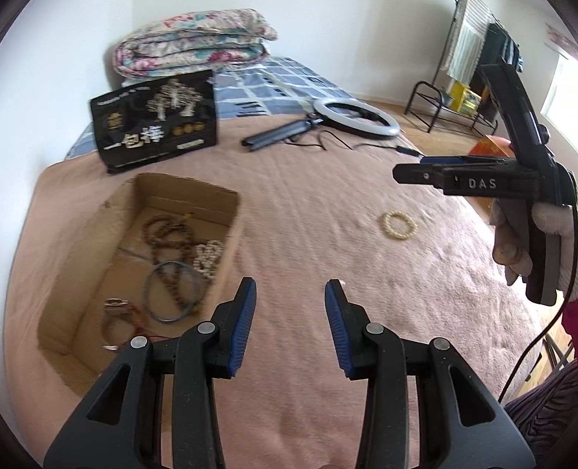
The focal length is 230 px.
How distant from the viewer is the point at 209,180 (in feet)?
1.132

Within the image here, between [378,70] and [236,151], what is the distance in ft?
5.981

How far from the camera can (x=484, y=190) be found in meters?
0.112

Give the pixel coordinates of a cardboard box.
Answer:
(83,290)

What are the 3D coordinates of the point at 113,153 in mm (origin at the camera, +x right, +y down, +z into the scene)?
(-309, -139, 296)

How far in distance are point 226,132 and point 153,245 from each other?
0.295 m

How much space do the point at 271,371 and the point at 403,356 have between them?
0.561ft

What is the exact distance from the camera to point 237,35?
693 millimetres

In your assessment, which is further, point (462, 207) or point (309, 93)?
point (309, 93)

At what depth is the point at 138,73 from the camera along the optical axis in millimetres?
636

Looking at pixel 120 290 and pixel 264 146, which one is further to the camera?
pixel 264 146

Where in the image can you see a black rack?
(446, 111)

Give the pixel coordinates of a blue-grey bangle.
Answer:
(169, 293)

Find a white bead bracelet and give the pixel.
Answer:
[208,258]

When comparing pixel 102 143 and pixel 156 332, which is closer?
pixel 156 332

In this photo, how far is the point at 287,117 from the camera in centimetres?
50.3

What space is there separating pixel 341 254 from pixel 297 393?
17.6cm

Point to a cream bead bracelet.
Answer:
(399, 225)

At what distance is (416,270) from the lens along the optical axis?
286mm

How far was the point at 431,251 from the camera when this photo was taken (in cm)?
31.0

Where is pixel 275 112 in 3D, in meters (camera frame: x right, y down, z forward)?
(-0.037, -0.325, 0.551)

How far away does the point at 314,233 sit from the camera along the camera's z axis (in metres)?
0.306

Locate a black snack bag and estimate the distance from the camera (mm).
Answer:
[154,122], 313 mm
